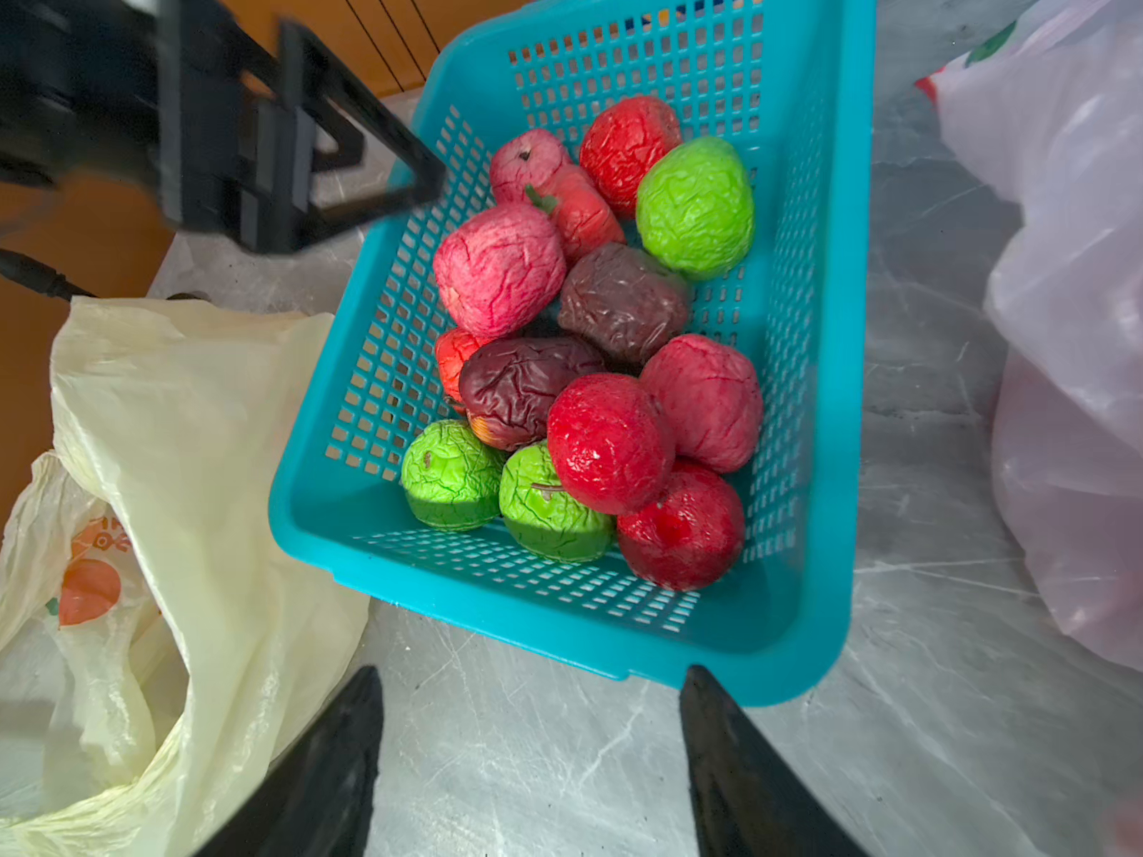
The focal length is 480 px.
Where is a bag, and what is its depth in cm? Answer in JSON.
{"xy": [213, 683], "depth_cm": 22.5}
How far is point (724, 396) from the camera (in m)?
0.22
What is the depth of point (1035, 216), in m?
0.14
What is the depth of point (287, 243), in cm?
17.4
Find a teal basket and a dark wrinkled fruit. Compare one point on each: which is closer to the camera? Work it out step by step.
Teal basket: pixel (761, 73), depth ≈ 30.3 cm
Dark wrinkled fruit: pixel (518, 373), depth ≈ 26.6 cm
Depths: 26.6 < 30.3
Closer to the camera: dark wrinkled fruit
